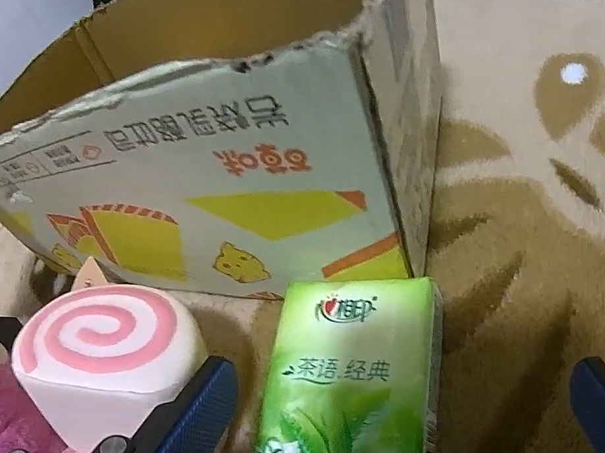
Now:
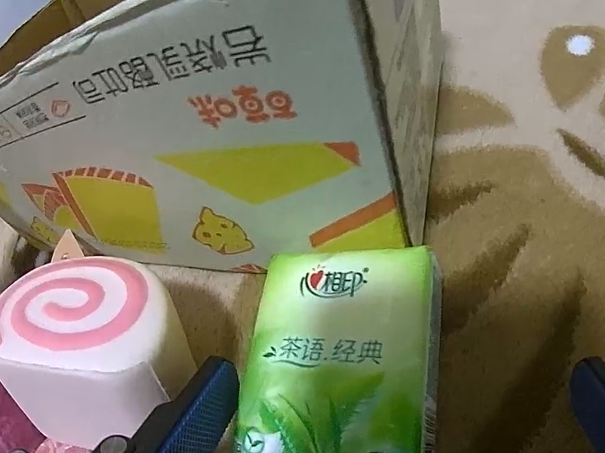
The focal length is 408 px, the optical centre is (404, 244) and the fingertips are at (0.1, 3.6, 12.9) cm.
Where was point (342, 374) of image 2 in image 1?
[354, 390]
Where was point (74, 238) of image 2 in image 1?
[97, 264]
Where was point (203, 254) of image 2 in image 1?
[223, 282]
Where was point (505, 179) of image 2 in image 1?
[500, 210]
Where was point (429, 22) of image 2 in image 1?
[428, 66]
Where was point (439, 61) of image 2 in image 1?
[439, 97]
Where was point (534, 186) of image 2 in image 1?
[528, 217]
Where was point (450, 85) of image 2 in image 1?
[450, 120]
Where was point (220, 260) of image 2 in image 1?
[238, 287]
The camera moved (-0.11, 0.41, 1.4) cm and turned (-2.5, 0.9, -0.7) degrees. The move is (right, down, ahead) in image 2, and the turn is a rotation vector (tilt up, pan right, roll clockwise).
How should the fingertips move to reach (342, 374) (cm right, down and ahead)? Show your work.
Match in image 1: (354, 390)
Lens distortion: small
Without the rotation = (354, 390) rotated by (2.5, -0.9, 0.7) degrees = (347, 370)
Disparity in x = 347 - 342 = 5 px, too small to triangulate
Estimated depth ≈ 9.7 cm
Right of the camera ≈ -1.6 cm
Down from the camera ≈ 3.2 cm
From the fingertips = (right, down, depth) - fingertips = (-1.6, 3.2, 9.7) - (0.1, 3.6, 12.9) = (-1.7, -0.4, -3.2) cm
Would the fingertips close on that exact spot? maybe
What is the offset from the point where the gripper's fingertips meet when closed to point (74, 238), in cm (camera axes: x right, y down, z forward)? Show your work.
Match in image 1: (97, 264)
Lens distortion: too large to triangulate
Estimated depth ≈ 14.7 cm
Right of the camera ≈ -15.7 cm
Down from the camera ≈ -0.3 cm
From the fingertips = (right, down, depth) - fingertips = (-15.7, -0.3, 14.7) - (0.1, 3.6, 12.9) = (-15.8, -3.9, 1.8) cm
Would the fingertips close on that exact spot? no
